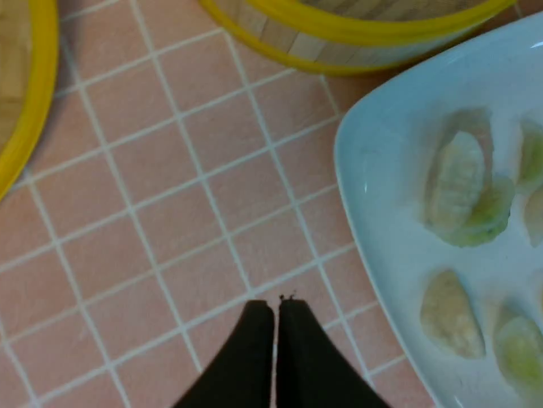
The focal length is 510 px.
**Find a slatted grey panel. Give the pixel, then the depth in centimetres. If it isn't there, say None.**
None

